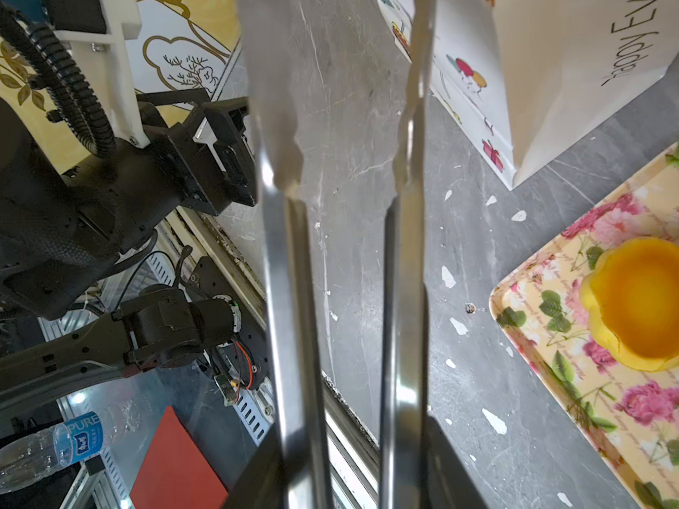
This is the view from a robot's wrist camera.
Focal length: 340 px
Q1. How far do you reckon pixel (181, 243) is from pixel (27, 276) (centimetres)? Reply in plain English.
A1. Around 41.4 centimetres, point to point.

Q2. How far do you reckon pixel (318, 5) is from pixel (152, 344) (centimetres)? Reply in plain English.
A2. Around 43.0 centimetres, point to point.

Q3. How far do you reckon pixel (547, 210) is from pixel (380, 80) (centimetres)? Reply in plain English.
A3. Around 22.1 centimetres, point to point.

